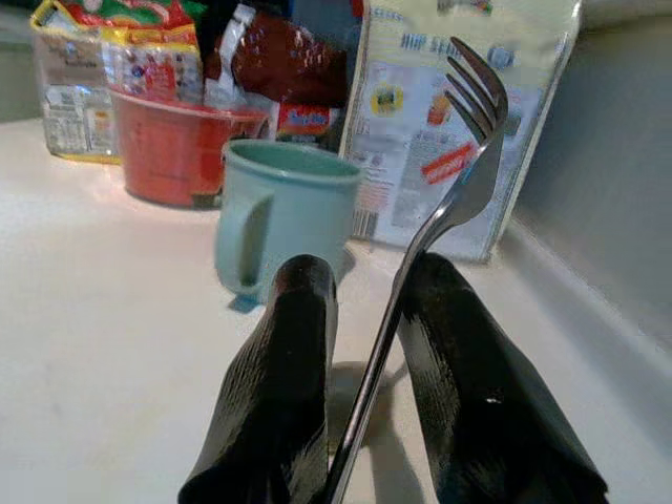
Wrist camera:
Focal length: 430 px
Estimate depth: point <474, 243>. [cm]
That's 35.0 cm.
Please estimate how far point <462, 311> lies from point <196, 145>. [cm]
Around 30.0 cm.
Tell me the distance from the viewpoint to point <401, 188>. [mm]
Depth: 339 mm.
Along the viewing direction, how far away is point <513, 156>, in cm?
The depth is 31.7 cm.
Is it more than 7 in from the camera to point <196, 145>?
Yes
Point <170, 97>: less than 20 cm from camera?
No
